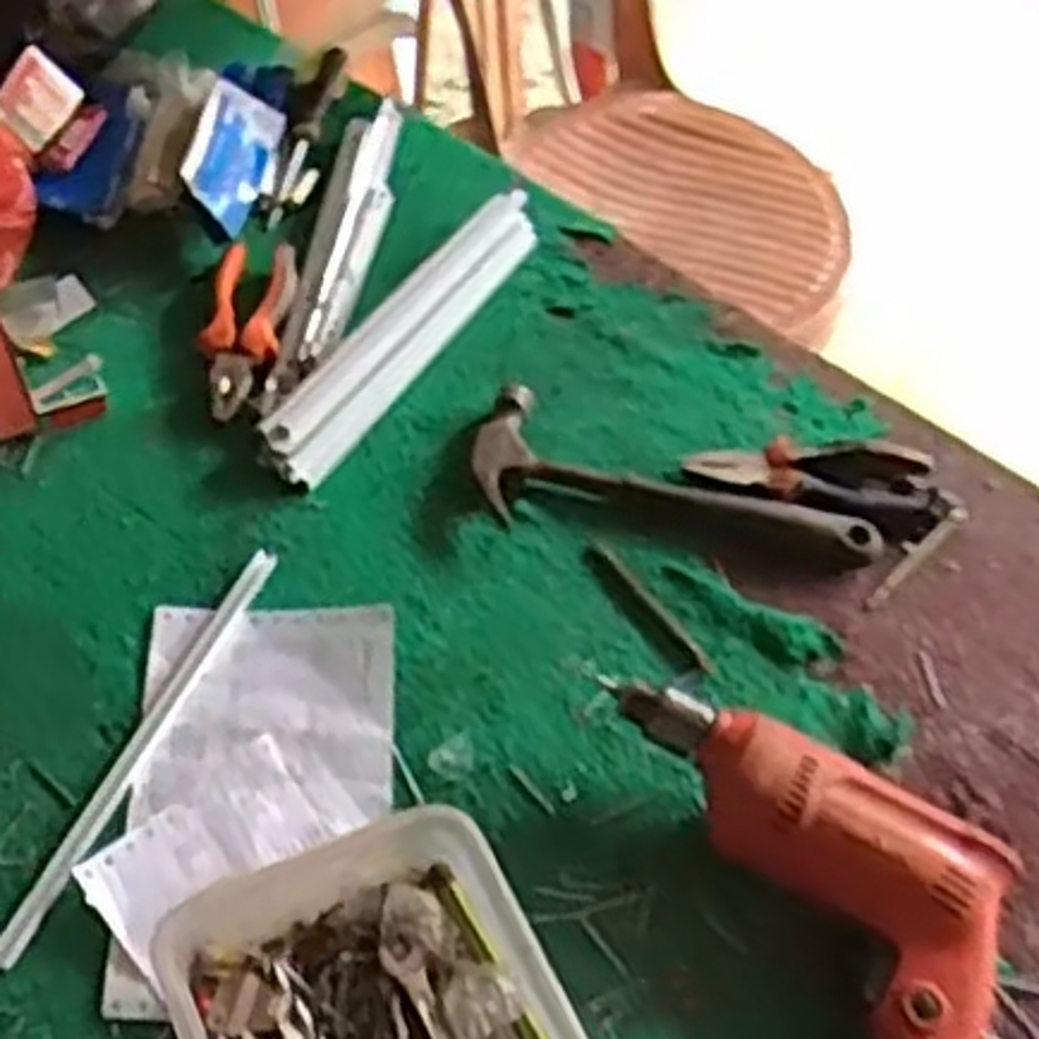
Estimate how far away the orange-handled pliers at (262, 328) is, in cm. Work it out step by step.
Opposite edges: (277, 244), (233, 417)
True size across the view ≈ 11.7 cm
Size in pixels = sqrt((277 - 233)^2 + (417 - 244)^2) = 179 px
Focal length ≈ 1470 px
Depth = focal length * true size / size in pixels = 1470 * 11.7 / 179 = 96.1 cm
